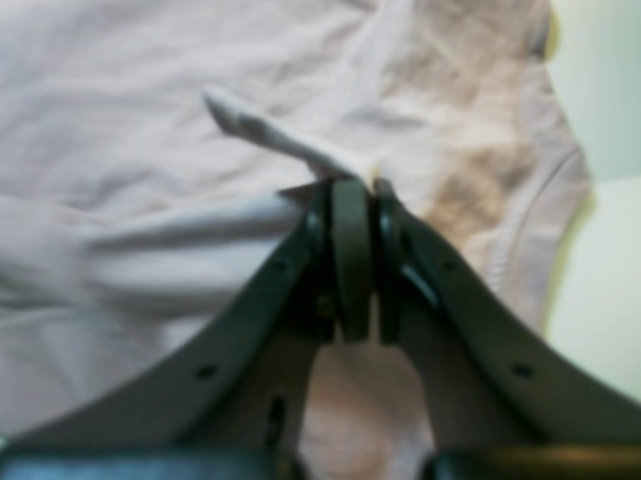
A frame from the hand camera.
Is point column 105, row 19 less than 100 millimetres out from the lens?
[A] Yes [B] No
[B]
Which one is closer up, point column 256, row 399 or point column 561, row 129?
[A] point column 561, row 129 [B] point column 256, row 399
[B]
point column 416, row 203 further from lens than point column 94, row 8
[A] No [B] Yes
[A]
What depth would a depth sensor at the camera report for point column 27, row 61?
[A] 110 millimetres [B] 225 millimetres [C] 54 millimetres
[B]
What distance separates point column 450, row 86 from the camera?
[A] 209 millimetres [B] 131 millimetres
[A]
